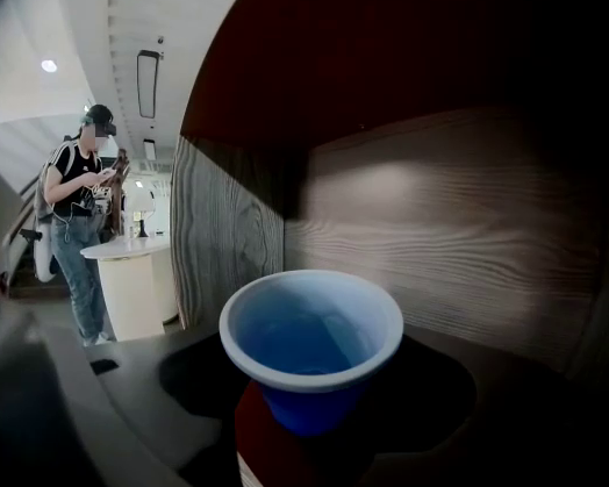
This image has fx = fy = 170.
Operator: Depth ordering question: the blue cup at x=309, y=346 in front of the point at x=334, y=233 relative to the camera?
Options: No | Yes
Robot: Yes
Operator: What distance is the point at x=183, y=271 from the camera at?
Options: 10.4 cm | 25.7 cm | 40.5 cm | 16.3 cm
Robot: 16.3 cm
Operator: am i right that the point at x=480, y=224 is further from camera than the point at x=386, y=281
Options: Yes | No
Robot: No
Operator: Would you say the point at x=274, y=102 sits under 6 cm away from the camera?
Options: No | Yes
Robot: No
Operator: Check whether the point at x=382, y=183 lies at a greater depth than the point at x=322, y=362.
Options: Yes | No
Robot: Yes
Operator: What distance separates the point at x=386, y=281 from the blue cup at x=309, y=346?
Options: 7.9 cm | 1.8 cm | 3.8 cm | 0.9 cm
Robot: 7.9 cm
